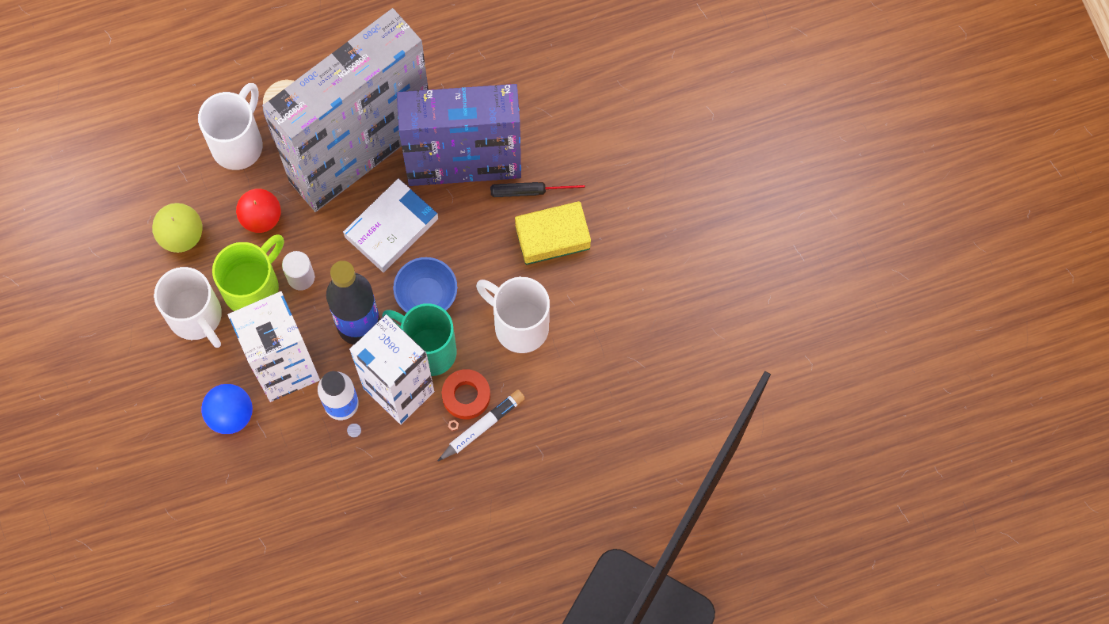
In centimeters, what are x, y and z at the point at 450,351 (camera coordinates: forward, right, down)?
(254.6, -13.8, 5.2)

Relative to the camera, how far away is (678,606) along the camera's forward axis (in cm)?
251.1

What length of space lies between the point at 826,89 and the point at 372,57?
68.1 cm

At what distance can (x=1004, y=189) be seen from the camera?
106.00 inches

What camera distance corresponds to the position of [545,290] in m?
2.529

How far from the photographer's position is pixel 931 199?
268.8 centimetres

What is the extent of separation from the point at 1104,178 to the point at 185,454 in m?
1.324

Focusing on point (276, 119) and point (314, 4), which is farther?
point (314, 4)

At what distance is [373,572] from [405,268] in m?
0.414

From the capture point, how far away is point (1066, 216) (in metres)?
2.682

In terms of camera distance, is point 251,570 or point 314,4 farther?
point 314,4

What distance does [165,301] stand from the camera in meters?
2.603

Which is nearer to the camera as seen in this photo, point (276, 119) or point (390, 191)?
point (276, 119)

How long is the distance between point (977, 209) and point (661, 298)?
461mm

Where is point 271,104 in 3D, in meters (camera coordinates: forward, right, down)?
(2.423, -0.356, -0.261)

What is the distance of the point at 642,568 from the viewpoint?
2.526 meters

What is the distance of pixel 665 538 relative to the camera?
100.29 inches
